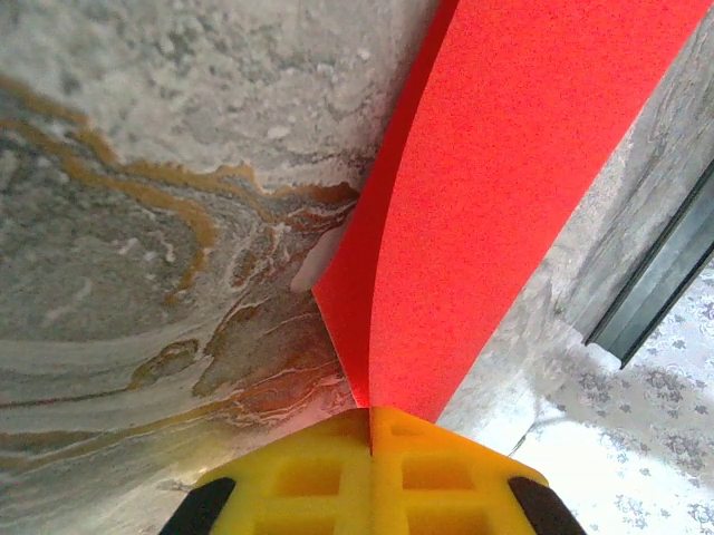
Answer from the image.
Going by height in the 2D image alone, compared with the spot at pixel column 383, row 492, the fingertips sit higher.
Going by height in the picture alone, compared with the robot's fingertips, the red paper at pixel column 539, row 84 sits higher.
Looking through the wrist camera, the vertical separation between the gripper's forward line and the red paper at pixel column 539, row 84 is 7 cm up.
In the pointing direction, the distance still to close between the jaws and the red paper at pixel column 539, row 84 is 2 cm.
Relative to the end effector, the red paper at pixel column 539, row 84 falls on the right.
